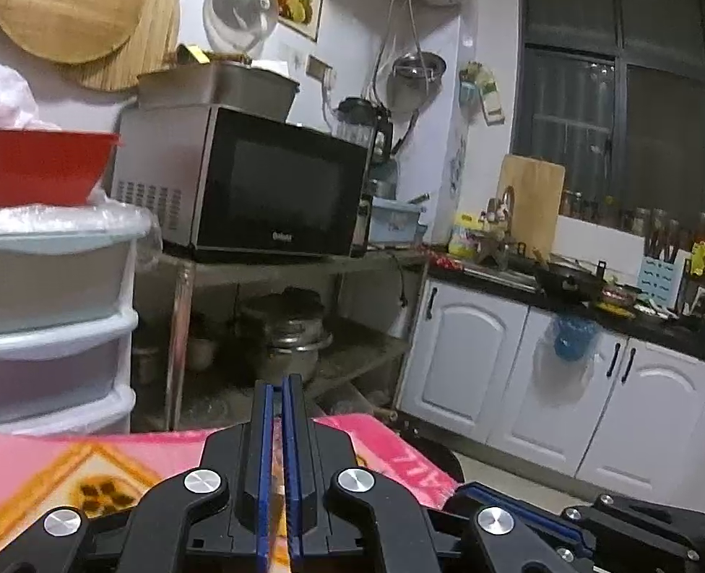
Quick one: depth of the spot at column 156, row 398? 88.8 cm
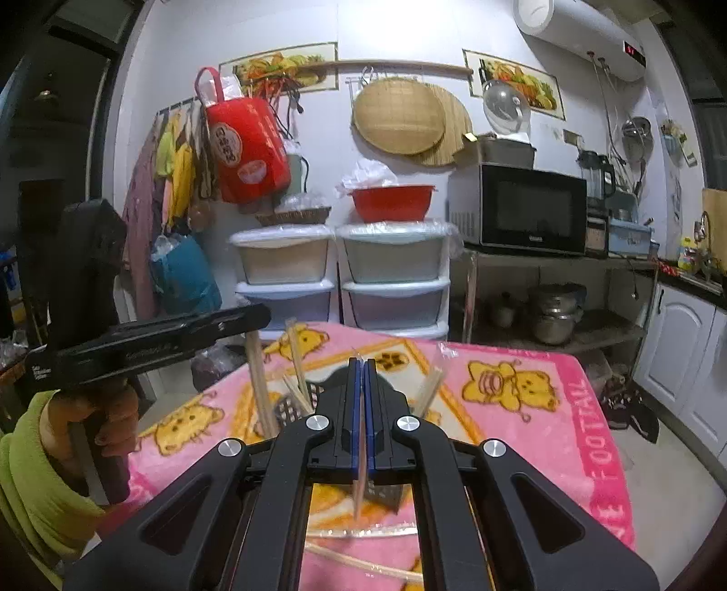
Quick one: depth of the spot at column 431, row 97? 93.0 cm
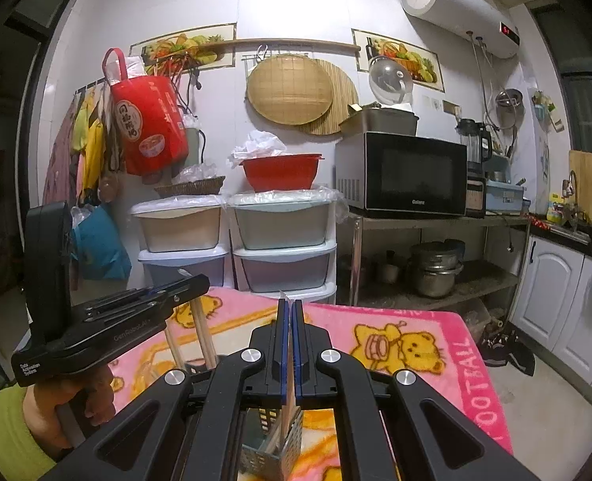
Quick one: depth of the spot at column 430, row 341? 45.9 cm
